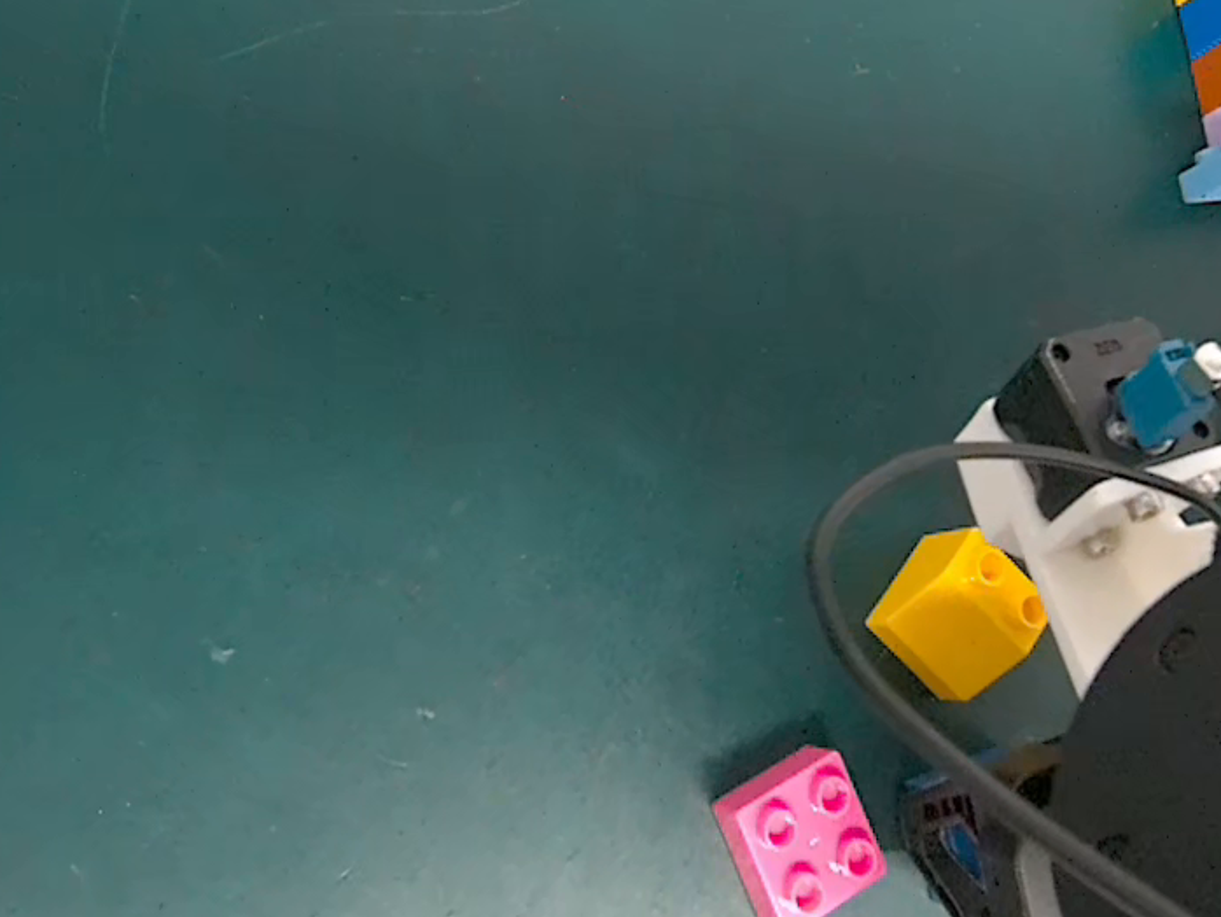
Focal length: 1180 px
(1) Would tapping the pink square lego brick near column 805, row 853 from the right move it closer to the middle of the image?
Solution: yes
(2) If x were measured rightward from the left edge, which of the pink square lego brick near column 805, row 853 and the image centre would have the higher x, the centre or the object?
Solution: the object
